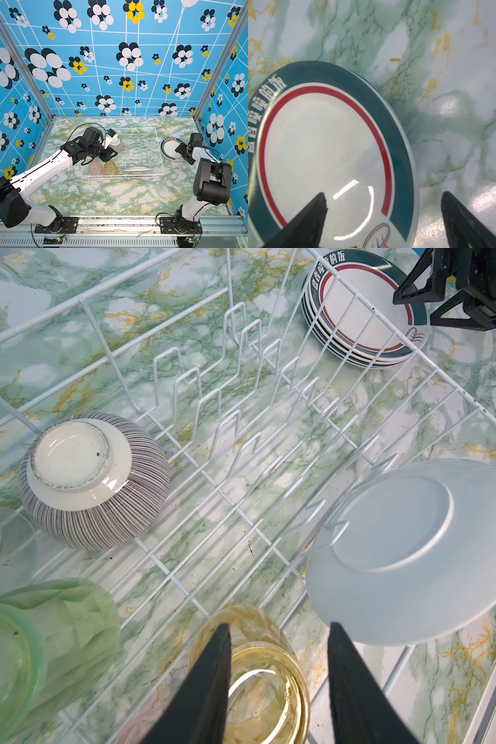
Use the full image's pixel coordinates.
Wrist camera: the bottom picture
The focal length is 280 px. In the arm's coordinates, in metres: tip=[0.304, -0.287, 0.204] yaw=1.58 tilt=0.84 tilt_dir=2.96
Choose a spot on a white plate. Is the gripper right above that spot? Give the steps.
White plate: at (422, 549)
Spot straight below the gripper: (237, 609)
Gap right in the picture ≈ 0.111 m
Gap up in the picture ≈ 0.037 m
Picture right, in the arm's axes = (cos(yaw), sin(yaw)) = (cos(1.58), sin(1.58)) = (-0.009, 1.000)
Picture up, in the arm's axes = (-sin(yaw), cos(yaw)) = (-1.000, -0.009)
Move = gap right × picture right + gap up × picture up = 0.111 × (-0.009, 1.000) + 0.037 × (-1.000, -0.009) = (-0.038, 0.111) m
New position = tip + move = (0.304, -0.287) + (-0.038, 0.111) = (0.266, -0.176) m
Distance to move = √((-0.038)² + 0.111²) = 0.117 m
Lined up (within 0.02 m)? 0.117 ≥ 0.02, so no
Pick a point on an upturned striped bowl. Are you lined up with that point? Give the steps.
Upturned striped bowl: at (96, 480)
Spot straight below the gripper: (237, 609)
Gap right in the picture ≈ -0.107 m
Gap up in the picture ≈ 0.083 m
Picture right, in the arm's axes = (cos(yaw), sin(yaw)) = (cos(1.58), sin(1.58)) = (-0.009, 1.000)
Picture up, in the arm's axes = (-sin(yaw), cos(yaw)) = (-1.000, -0.009)
Move = gap right × picture right + gap up × picture up = -0.107 × (-0.009, 1.000) + 0.083 × (-1.000, -0.009) = (-0.082, -0.108) m
New position = tip + move = (0.304, -0.287) + (-0.082, -0.108) = (0.222, -0.395) m
Distance to move = √((-0.082)² + (-0.108)²) = 0.136 m
Lined up (within 0.02 m)? 0.136 ≥ 0.02, so no
